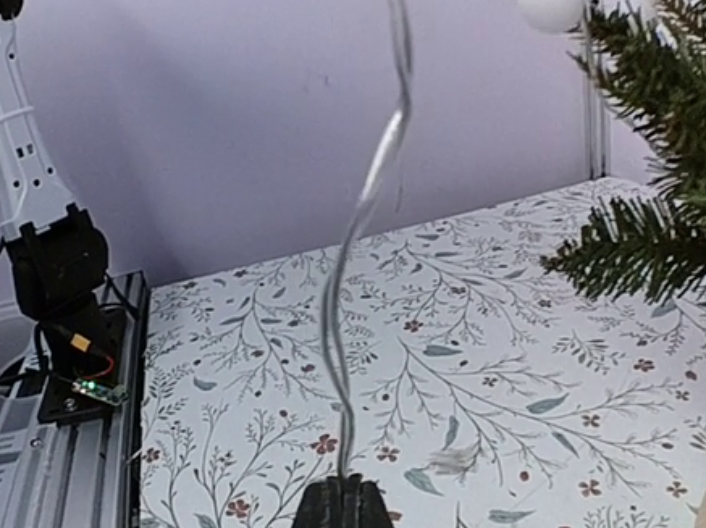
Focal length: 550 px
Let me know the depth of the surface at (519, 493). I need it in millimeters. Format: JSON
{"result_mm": 303}
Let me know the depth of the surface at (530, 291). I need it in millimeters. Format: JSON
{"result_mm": 521}
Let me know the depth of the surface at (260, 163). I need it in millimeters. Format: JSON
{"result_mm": 701}
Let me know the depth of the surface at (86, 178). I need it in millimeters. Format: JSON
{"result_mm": 638}
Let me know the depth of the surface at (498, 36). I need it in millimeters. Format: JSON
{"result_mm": 735}
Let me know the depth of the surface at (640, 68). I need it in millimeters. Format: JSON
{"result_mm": 139}
